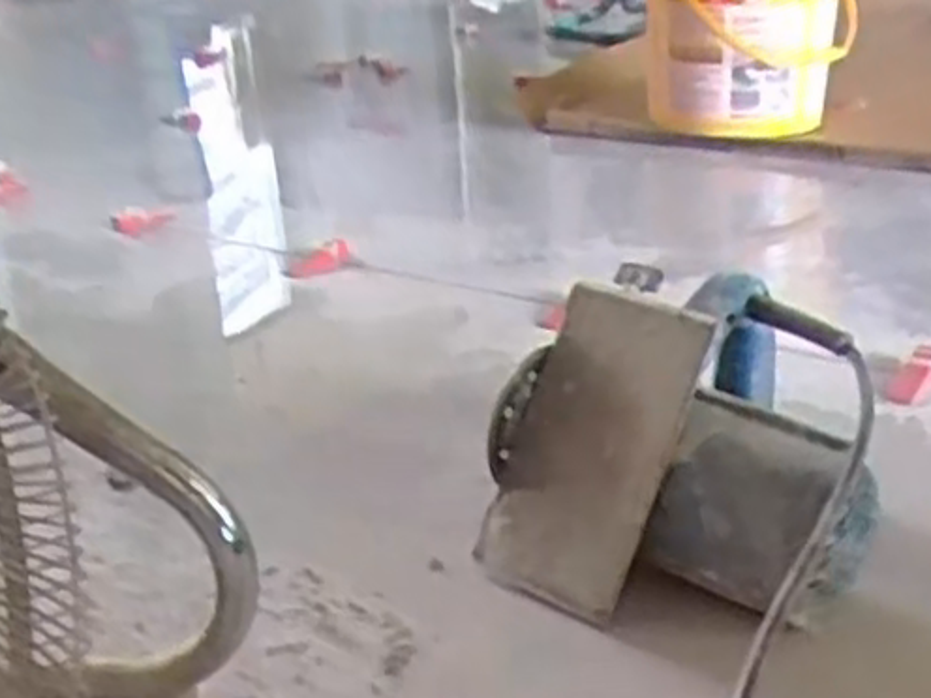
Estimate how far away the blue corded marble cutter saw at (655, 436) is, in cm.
70.0
